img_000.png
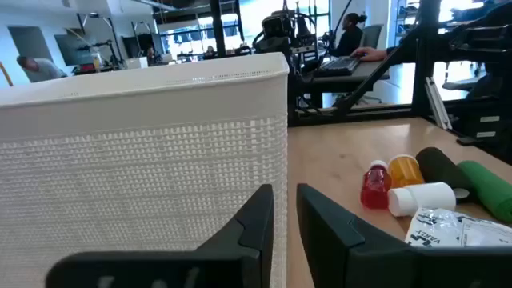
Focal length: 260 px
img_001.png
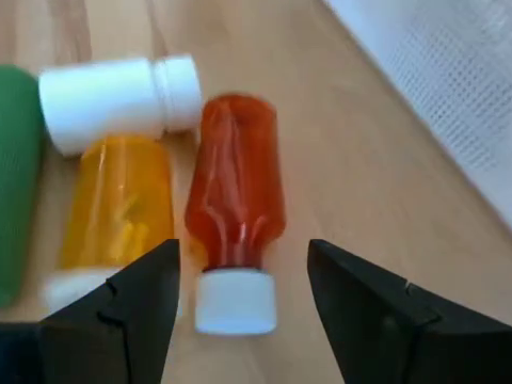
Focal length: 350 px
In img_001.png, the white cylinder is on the left.
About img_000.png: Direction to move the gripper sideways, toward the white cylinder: right.
